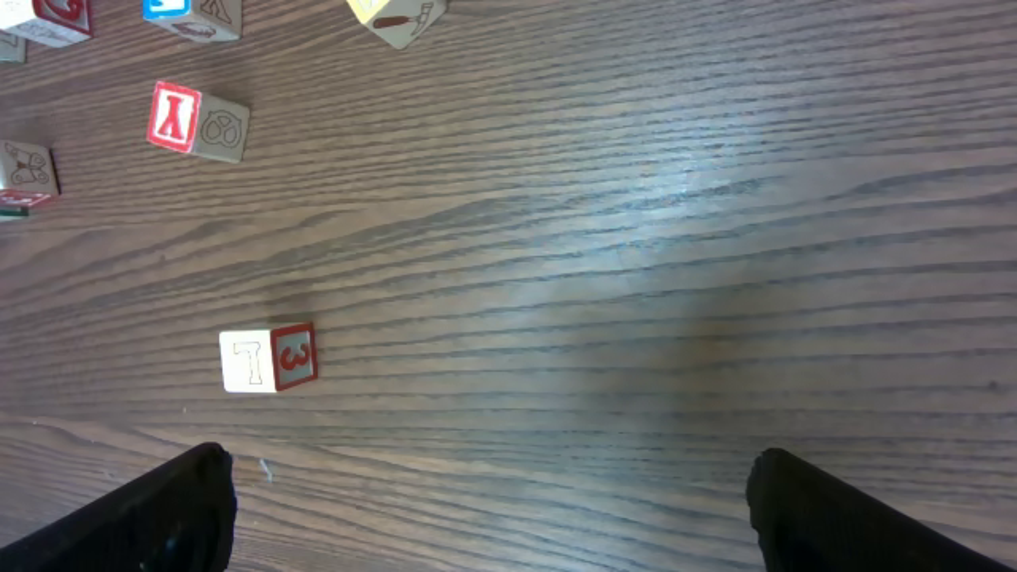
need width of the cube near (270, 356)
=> 29 mm
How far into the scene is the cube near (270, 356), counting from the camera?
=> 234 mm
